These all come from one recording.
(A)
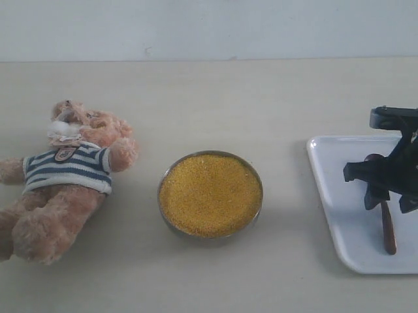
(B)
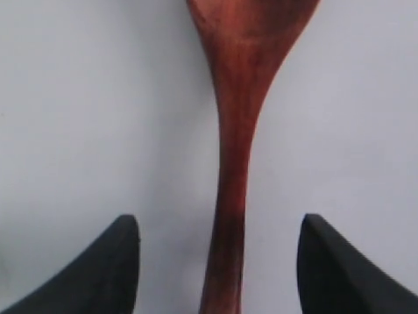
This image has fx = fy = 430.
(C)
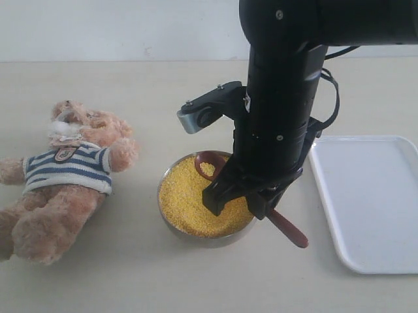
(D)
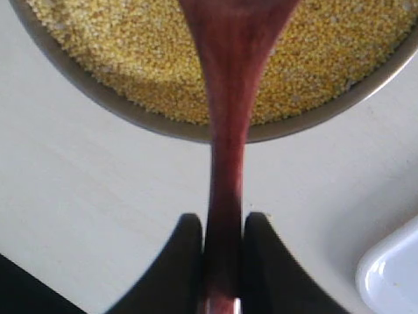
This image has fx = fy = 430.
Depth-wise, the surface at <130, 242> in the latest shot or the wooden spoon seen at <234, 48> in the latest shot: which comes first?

wooden spoon seen at <234, 48> in the latest shot

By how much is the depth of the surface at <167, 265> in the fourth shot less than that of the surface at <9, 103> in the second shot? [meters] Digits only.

0.045

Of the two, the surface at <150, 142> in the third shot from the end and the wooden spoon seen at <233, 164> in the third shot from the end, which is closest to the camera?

wooden spoon seen at <233, 164> in the third shot from the end

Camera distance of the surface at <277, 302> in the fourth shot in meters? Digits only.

0.078

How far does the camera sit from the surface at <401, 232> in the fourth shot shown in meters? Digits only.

0.247

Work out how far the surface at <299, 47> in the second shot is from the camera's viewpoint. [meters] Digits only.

0.128

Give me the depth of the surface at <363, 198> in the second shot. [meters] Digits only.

0.140

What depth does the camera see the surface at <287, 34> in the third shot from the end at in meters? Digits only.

0.109

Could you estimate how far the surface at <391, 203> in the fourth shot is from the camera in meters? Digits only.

0.243

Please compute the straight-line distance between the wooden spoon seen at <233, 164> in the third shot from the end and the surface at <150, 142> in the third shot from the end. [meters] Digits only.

0.034

